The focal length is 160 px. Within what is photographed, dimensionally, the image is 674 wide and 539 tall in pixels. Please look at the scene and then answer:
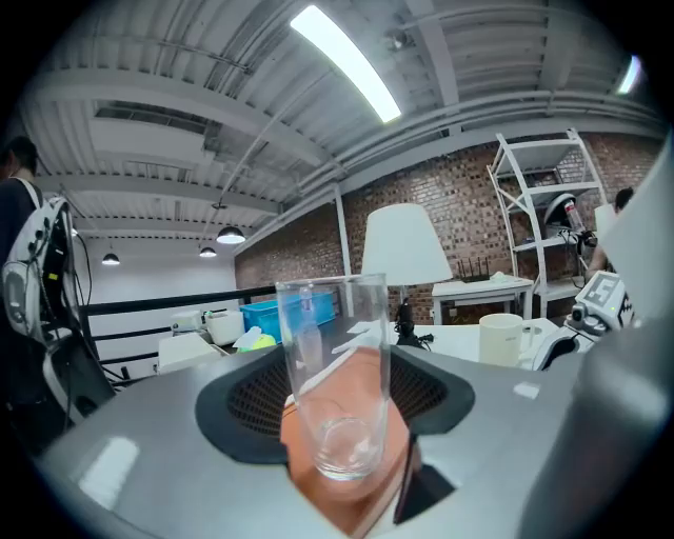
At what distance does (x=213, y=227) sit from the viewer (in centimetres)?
378.5

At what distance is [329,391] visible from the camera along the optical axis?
70 mm

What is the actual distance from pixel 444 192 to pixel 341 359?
230.8 centimetres

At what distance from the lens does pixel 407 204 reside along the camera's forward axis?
0.31 meters

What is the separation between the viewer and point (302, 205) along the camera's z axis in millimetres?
3019

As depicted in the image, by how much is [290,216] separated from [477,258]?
11.301 ft

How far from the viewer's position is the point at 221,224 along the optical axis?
3968mm

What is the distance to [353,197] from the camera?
2465 mm

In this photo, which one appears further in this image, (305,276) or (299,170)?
(305,276)

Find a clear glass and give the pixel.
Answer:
(335,358)

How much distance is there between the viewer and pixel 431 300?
1828 mm

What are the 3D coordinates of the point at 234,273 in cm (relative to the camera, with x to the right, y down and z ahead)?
(-332.7, 14.7, 466.4)

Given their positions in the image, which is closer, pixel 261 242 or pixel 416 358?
pixel 416 358

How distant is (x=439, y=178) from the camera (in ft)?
5.48

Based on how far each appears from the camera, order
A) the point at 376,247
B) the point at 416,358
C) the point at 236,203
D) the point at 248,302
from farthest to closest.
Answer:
the point at 236,203, the point at 248,302, the point at 376,247, the point at 416,358

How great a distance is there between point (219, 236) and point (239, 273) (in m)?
2.90

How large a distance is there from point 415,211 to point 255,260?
4.93 m

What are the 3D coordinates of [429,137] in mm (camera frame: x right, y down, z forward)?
(1276, -1818, 1640)
